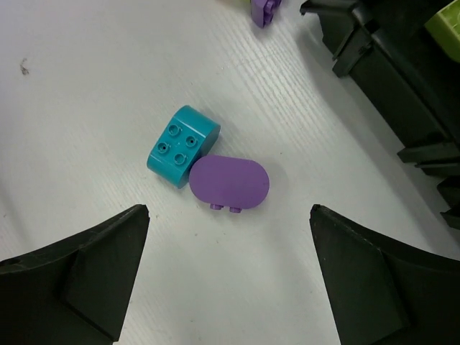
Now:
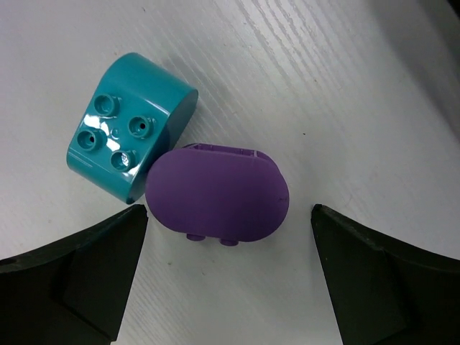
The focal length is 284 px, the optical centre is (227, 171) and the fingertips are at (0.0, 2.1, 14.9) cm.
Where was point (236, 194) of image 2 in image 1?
[239, 179]
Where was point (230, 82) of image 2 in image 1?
[238, 122]
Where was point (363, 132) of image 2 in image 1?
[315, 153]
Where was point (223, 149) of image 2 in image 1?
[232, 158]
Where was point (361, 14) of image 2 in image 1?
[311, 89]
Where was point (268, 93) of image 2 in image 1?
[260, 129]
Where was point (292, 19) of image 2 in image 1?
[273, 90]
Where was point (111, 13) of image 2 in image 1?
[173, 84]
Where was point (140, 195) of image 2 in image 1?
[185, 183]
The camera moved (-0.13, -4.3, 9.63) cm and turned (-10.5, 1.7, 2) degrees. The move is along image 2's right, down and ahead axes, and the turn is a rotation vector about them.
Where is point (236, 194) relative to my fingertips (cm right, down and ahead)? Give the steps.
Match in image 1: (239, 179)
Lens distortion: small
Corrected for the turn = (239, 179) rotated by (10.5, -1.7, -2) degrees = (230, 126)
Shift in y = 126 - 194 = -68 px
Pixels from centre = 126 - 171 = -45 px
Depth = (focal length * move down - pixels from centre * move ahead) / shift = (284 * (-4.3) - (-45) * 9.63) / (-68) = (-1221.2 - (-433.35)) / (-68) = -787.85 / (-68) = 11.6 cm
Right of the camera = (x - centre x) * depth / focal length = (236 - 227) * 11.6 / 284 = 0.4 cm
Down from the camera = (y - centre y) * depth / focal length = (194 - 171) * 11.6 / 284 = 0.9 cm
Offset = (right, down, depth) - fingertips = (0.4, 0.9, 11.6) - (0.0, 2.1, 14.9) = (0.4, -1.2, -3.3) cm
Between the fingers? no
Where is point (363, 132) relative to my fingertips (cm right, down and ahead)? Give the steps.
Match in image 1: (315, 153)
Lens distortion: small
Corrected for the turn = (315, 153) rotated by (10.5, -1.7, -2) degrees = (307, 97)
Shift in x = 307 - 363 = -56 px
Pixels from centre = 307 - 227 = 80 px
Depth = (focal length * move right - pixels from centre * move ahead) / shift = (284 * (-0.13) - 80 * 9.63) / (-56) = (-36.92 - 770.4) / (-56) = -807.32 / (-56) = 14.4 cm
Right of the camera = (x - centre x) * depth / focal length = (363 - 227) * 14.4 / 284 = 6.9 cm
Down from the camera = (y - centre y) * depth / focal length = (132 - 171) * 14.4 / 284 = -2.0 cm
Offset = (right, down, depth) - fingertips = (6.9, -2.0, 14.4) - (0.0, 2.1, 14.9) = (6.9, -4.1, -0.5) cm
Between the fingers? no
